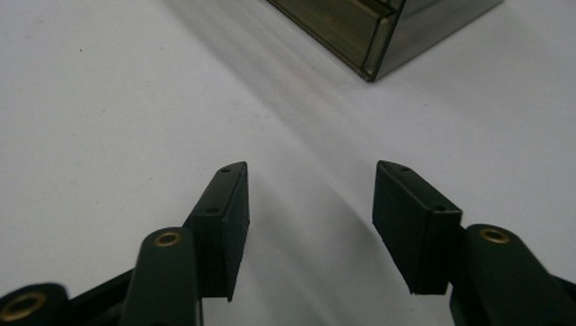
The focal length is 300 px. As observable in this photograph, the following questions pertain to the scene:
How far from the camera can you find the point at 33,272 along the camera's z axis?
0.330 feet

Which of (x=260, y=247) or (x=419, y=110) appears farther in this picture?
(x=419, y=110)

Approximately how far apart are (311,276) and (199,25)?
5.90 inches

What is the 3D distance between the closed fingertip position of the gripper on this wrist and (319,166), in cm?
1.6

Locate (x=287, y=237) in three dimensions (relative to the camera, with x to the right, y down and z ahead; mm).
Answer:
(0, 28, 112)

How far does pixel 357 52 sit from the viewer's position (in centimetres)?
14.4

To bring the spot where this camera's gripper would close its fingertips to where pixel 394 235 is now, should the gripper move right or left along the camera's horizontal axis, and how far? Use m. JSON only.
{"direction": "right", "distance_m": 0.021}

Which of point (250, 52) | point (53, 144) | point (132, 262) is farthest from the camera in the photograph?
point (250, 52)

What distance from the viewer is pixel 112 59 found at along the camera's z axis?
0.154 meters

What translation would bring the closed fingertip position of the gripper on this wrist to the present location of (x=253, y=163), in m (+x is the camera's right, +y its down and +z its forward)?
(-0.023, -0.006, 0.014)

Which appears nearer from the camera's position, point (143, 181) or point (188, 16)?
point (143, 181)

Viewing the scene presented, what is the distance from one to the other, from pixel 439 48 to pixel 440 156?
7.6 centimetres

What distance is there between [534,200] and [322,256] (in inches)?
3.67

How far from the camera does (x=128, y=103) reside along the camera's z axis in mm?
140

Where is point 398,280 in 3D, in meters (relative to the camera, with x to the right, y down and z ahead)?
(0.039, 0.042, 0.104)

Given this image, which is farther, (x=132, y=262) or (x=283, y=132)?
(x=283, y=132)

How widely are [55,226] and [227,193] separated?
80 mm

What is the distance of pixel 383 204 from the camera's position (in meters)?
0.087

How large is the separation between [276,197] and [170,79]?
0.083 metres

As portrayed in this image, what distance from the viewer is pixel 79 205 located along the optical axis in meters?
0.113

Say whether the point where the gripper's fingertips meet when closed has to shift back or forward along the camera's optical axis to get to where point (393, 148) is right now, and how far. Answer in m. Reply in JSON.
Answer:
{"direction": "forward", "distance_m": 0.020}

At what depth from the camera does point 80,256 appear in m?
0.104

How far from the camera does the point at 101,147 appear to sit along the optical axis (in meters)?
0.127

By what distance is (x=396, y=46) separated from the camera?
5.35 inches

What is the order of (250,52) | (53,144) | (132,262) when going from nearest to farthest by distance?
1. (132,262)
2. (53,144)
3. (250,52)

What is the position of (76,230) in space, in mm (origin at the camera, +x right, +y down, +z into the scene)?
(-78, 25, 109)

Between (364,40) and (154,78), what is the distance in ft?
0.344
